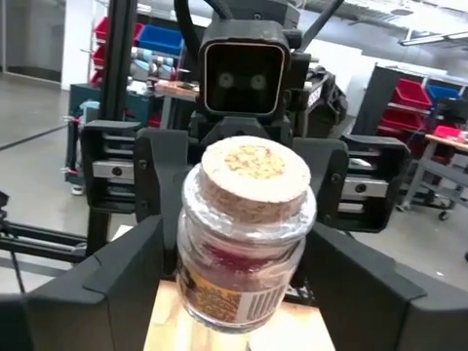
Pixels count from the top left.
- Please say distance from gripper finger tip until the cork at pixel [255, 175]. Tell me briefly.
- The distance separating the cork at pixel [255, 175] from the fingertips is 33 mm.
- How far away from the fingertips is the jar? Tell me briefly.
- The gap between the jaw tips and the jar is about 28 mm.
